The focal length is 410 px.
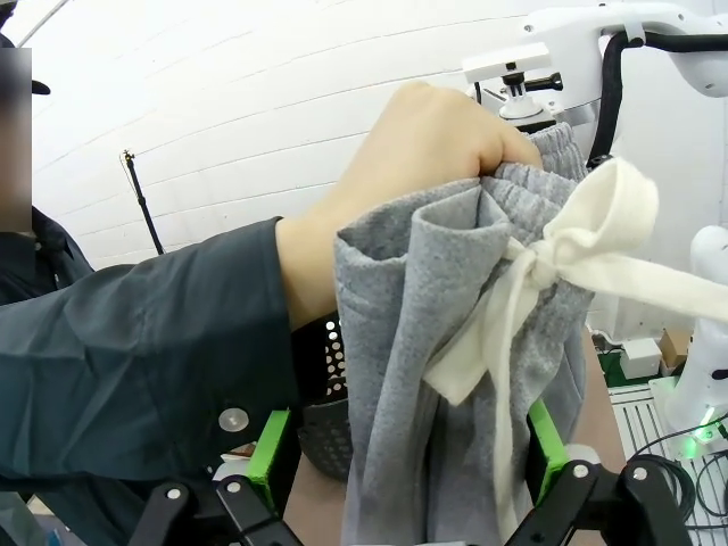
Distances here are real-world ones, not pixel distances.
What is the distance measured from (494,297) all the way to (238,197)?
195.2cm

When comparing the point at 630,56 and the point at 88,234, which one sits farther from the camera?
the point at 88,234

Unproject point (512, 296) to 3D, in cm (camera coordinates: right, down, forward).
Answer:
(3.8, 0.5, 10.1)

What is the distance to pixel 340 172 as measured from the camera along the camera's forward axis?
1.727m

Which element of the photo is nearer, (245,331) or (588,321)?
(245,331)

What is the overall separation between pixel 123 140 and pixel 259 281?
2.262 meters

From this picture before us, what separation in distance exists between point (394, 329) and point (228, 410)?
9.2 centimetres

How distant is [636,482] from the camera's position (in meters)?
0.076

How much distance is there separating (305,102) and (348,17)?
0.408 metres

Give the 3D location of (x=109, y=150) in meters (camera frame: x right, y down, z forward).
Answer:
(-1.418, -0.718, 1.928)

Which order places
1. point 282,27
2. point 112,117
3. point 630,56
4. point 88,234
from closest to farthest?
point 630,56 → point 282,27 → point 112,117 → point 88,234

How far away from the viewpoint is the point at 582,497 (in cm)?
7.7

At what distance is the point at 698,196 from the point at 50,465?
205.8cm

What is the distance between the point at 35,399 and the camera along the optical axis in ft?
0.491

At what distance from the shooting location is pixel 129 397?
15.1 cm

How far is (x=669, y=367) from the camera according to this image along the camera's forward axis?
4.233 feet

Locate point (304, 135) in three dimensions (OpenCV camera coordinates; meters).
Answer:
(-0.251, -0.615, 1.689)

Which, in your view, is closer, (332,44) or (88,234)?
(332,44)

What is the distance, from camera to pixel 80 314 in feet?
0.518

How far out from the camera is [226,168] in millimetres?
1846

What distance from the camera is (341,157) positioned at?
1700 millimetres

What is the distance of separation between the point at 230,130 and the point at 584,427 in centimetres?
177.7

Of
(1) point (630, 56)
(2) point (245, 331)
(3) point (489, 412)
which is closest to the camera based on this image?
(3) point (489, 412)
